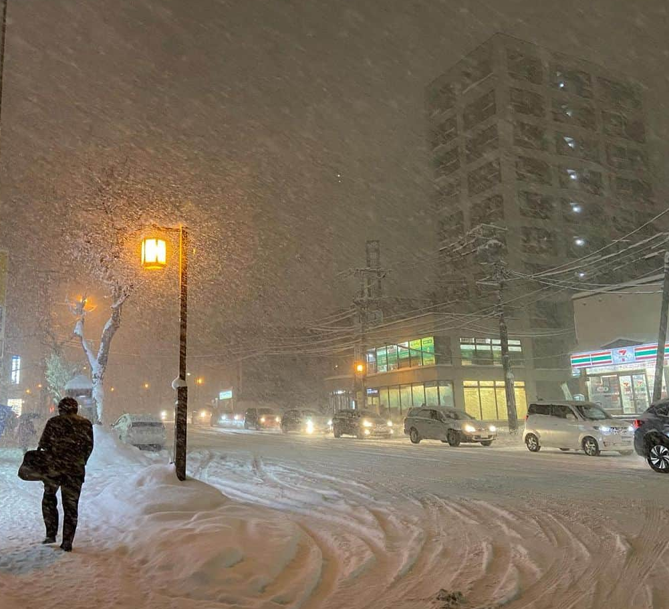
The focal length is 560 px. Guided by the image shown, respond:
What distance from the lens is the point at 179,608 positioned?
177 inches

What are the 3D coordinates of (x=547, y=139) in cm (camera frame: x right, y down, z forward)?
(2427, -1885, 6386)

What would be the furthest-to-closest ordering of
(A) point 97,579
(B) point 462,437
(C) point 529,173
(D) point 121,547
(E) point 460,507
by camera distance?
(C) point 529,173, (B) point 462,437, (E) point 460,507, (D) point 121,547, (A) point 97,579

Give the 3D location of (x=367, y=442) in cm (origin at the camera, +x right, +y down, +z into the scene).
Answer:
(158, 651, 2628)

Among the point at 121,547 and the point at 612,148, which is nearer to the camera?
the point at 121,547

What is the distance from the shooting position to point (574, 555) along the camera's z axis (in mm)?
5962

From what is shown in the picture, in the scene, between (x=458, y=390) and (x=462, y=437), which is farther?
(x=458, y=390)

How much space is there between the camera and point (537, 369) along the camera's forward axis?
1793 inches

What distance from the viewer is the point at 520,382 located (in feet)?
145

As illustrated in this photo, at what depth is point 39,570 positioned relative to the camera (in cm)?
548

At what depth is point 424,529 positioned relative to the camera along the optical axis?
24.2ft

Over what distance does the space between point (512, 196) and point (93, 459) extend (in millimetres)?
54184

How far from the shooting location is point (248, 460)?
1707 cm

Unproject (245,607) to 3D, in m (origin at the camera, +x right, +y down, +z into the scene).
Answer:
(-0.72, 2.45, 4.47)

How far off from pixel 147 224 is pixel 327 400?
49.6 meters

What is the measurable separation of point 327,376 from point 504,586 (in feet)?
185

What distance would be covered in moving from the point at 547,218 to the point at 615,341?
1186 inches

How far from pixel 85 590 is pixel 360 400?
31202mm

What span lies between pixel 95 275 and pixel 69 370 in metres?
16.3

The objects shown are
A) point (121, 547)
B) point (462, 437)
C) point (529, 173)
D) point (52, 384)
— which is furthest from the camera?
point (529, 173)

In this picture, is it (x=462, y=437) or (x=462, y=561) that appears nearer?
(x=462, y=561)

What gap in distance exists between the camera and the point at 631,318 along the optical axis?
3492 centimetres

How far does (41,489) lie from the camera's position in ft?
35.9
